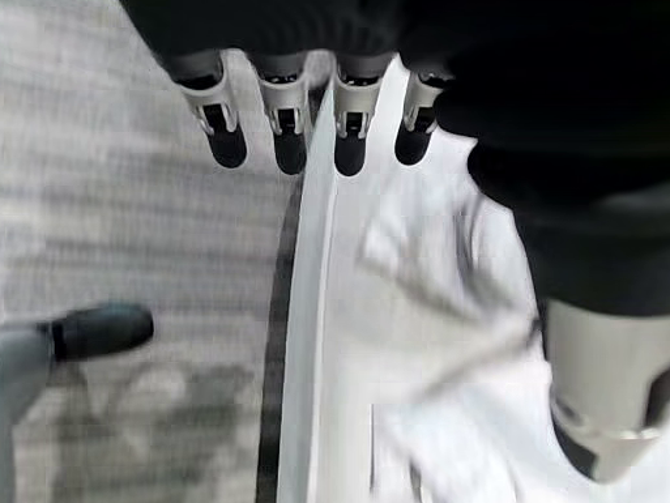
<question>Range to the point at [159, 427]?</question>
<answer>593mm</answer>
<question>depth of the point at [251, 166]</question>
<answer>662mm</answer>
<question>How far is the point at [0, 196] from where the picture was taken?</question>
<answer>542mm</answer>
<question>The point at [315, 375] and the point at [187, 414]: which of them is farther from the lens?</question>
<answer>the point at [187, 414]</answer>
